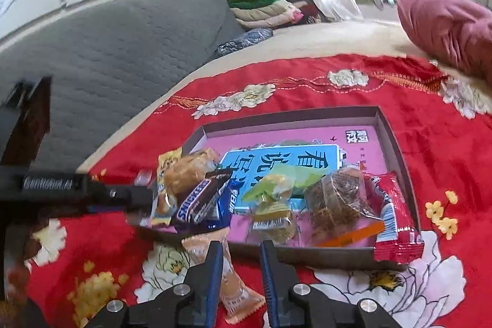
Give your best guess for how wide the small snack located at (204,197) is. Best guess: 2.7 cm.
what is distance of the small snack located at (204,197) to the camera It's about 21.1 cm away.
